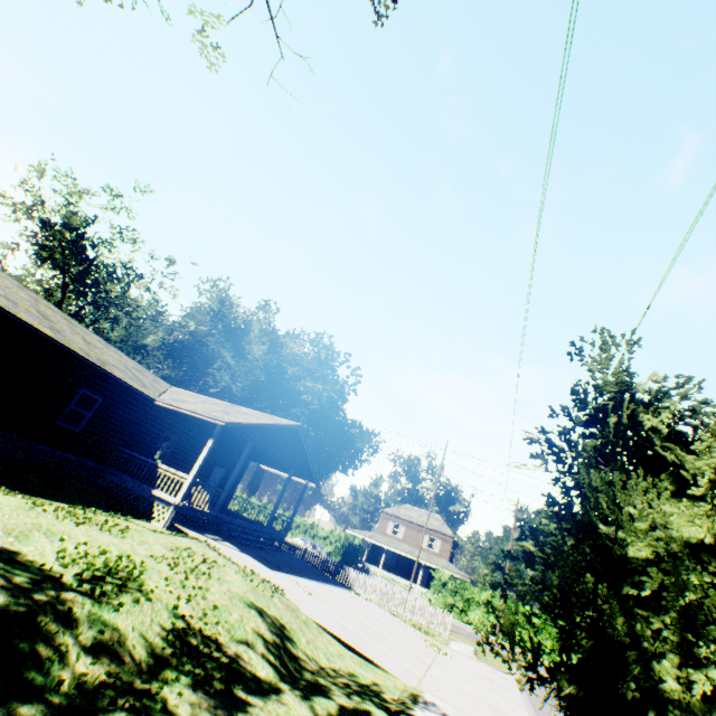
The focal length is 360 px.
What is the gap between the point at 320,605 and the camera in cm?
1312

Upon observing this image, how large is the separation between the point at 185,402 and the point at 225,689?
14702 mm

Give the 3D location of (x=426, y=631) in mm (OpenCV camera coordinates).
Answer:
(3835, 15245, 19953)

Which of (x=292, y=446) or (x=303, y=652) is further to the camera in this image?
(x=292, y=446)

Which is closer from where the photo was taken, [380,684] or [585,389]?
[585,389]

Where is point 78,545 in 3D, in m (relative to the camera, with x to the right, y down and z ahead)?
(-5.60, 3.76, 7.18)

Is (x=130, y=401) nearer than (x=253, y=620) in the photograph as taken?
No

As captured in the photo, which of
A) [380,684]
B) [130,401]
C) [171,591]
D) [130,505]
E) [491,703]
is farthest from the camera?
[130,401]

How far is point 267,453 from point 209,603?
38.6 feet

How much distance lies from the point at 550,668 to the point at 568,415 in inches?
139

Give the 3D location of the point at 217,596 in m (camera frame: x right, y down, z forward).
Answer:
(-3.13, 5.32, 7.97)

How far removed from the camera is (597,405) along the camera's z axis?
17.5 ft

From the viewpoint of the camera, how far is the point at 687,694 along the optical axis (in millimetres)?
3223

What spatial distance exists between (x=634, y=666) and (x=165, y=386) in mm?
24032

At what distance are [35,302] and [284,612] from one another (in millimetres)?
16091

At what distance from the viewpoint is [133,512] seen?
46.2 feet

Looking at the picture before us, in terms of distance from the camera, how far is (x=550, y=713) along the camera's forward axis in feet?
43.1

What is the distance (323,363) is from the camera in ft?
231

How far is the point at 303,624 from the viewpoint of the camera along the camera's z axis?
32.6 feet

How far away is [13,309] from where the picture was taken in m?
12.0

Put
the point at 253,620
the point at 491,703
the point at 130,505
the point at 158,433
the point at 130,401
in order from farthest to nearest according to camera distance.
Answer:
the point at 158,433 → the point at 130,401 → the point at 130,505 → the point at 491,703 → the point at 253,620

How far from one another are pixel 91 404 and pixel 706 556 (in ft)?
75.5

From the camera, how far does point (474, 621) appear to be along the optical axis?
106 ft
